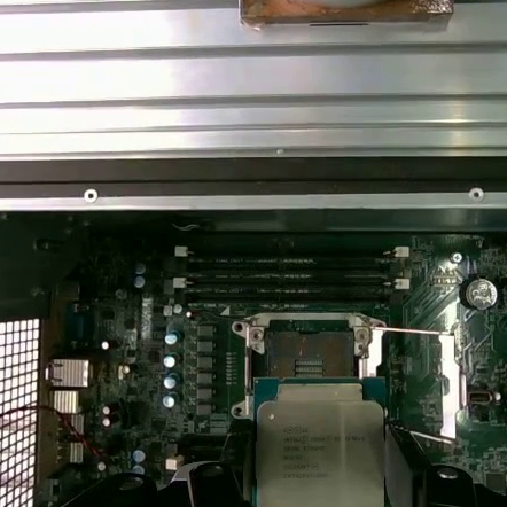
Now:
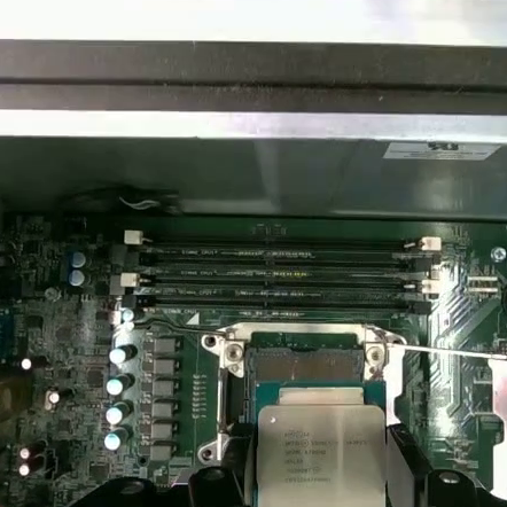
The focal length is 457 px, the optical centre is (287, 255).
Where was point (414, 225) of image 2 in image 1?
[392, 236]
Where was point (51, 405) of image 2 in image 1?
[123, 375]
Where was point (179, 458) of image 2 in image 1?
[217, 414]
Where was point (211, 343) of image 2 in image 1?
[239, 328]
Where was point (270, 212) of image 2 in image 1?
[281, 230]
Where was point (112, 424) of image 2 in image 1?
[168, 389]
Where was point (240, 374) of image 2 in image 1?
[261, 351]
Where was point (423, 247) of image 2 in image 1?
[396, 254]
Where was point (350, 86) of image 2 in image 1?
[320, 179]
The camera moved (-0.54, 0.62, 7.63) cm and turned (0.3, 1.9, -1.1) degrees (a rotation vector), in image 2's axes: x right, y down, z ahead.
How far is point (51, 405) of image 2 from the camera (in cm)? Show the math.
In image 1: (123, 375)
Lens distortion: small
With the camera's turn undone = (123, 375) rotated by (-0.3, -1.9, 1.1) degrees = (103, 376)
Disparity in x = 103 - 51 = 52 px
Pixels from centre = 103 - 287 = -184 px
Depth = (focal length * move right - pixels from centre * move ahead) / disparity = (457 * (-0.54) - (-184) * 7.63) / 52 = (-246.78 - (-1403.92)) / 52 = 1157.14 / 52 = 22.3 cm
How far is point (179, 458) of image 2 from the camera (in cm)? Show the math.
In image 1: (217, 414)
Lens distortion: small
With the camera's turn undone = (217, 414) rotated by (-0.3, -1.9, 1.1) degrees = (198, 416)
Disparity in y = 416 - 458 = -42 px
Pixels from centre = 416 - 255 = 161 px
Depth = (focal length * move down - pixels from centre * move ahead) / disparity = (457 * 0.62 - 161 * 7.63) / (-42) = (283.34 - 1228.43) / (-42) = -945.09 / (-42) = 22.5 cm
